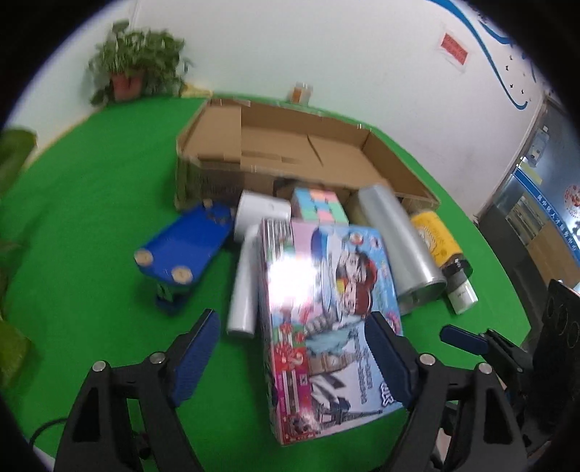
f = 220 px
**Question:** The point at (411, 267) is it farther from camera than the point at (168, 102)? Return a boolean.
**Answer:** false

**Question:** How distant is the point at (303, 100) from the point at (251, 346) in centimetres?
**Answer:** 100.6 centimetres

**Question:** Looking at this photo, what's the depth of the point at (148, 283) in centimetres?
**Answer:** 19.1 centimetres

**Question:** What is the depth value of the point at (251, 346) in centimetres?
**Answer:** 18.6 centimetres

